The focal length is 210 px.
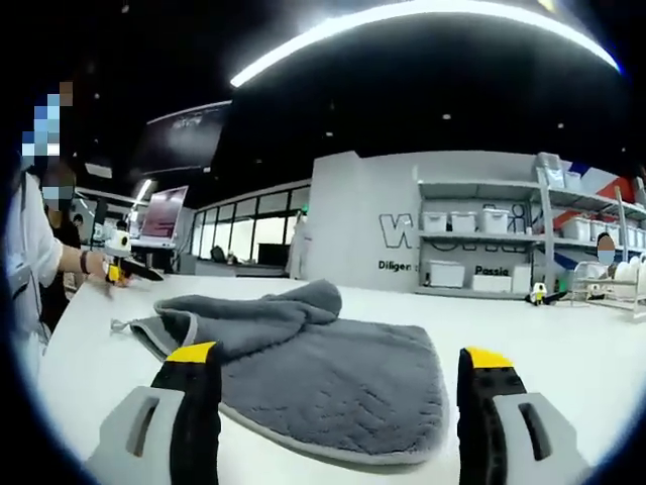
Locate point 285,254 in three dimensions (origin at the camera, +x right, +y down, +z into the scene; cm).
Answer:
(-97.6, 3.1, 414.1)

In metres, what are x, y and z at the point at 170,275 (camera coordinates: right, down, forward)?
(-0.718, 0.099, 0.726)

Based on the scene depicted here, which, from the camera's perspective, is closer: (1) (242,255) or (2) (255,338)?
(2) (255,338)

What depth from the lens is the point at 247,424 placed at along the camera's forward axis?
96 millimetres

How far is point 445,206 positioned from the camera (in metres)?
2.44

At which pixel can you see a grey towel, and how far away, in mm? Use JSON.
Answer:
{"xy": [333, 379], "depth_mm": 161}

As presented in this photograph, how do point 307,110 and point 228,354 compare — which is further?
point 307,110

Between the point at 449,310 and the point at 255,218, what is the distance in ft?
16.19

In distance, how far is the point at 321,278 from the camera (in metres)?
3.09

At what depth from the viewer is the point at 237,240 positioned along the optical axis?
16.599 feet

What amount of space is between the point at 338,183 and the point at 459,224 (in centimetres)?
185.9

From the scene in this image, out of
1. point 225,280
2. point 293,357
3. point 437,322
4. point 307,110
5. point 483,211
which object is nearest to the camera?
point 293,357

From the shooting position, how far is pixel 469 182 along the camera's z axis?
5.945ft

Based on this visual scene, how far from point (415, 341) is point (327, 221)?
2.92m

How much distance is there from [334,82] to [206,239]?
18.342ft

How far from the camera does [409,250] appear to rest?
265.8 cm

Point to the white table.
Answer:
[565, 374]

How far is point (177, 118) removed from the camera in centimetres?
65.7

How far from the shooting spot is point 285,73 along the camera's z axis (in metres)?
1.61
